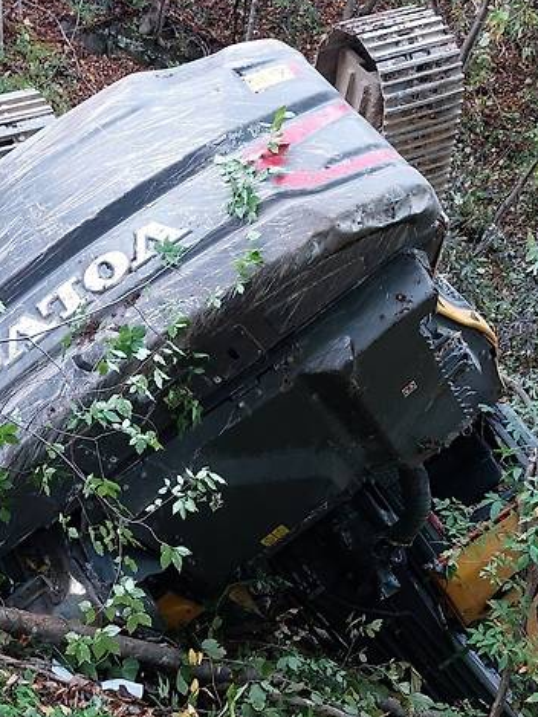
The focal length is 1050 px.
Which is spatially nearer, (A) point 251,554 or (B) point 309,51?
(A) point 251,554

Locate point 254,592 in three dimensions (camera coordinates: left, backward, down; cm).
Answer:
(6, -421, 93)

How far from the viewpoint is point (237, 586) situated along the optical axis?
4.06m

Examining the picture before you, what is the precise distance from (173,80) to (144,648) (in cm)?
228

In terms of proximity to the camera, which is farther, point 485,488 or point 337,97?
point 485,488

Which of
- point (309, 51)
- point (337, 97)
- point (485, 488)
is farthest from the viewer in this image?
point (309, 51)

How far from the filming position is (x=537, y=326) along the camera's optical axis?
24.6ft

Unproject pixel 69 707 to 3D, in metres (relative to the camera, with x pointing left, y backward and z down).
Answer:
(0.61, -3.22, 1.07)

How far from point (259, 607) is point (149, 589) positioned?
25.0 inches

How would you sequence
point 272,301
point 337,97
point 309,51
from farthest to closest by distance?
point 309,51 → point 337,97 → point 272,301

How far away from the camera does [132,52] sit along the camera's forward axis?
468 inches

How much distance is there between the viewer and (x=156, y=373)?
3.06m

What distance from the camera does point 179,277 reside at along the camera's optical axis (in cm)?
335

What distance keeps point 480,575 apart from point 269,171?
170cm

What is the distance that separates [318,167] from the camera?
3589mm

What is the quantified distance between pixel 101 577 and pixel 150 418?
0.55m

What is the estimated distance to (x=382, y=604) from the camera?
448cm

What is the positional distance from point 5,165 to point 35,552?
5.69ft

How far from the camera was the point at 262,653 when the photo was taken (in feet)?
13.5

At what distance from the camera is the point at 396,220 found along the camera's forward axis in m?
3.49

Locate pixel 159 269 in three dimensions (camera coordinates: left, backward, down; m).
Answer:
(0.35, -3.40, -0.29)

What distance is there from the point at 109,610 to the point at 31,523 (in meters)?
0.43
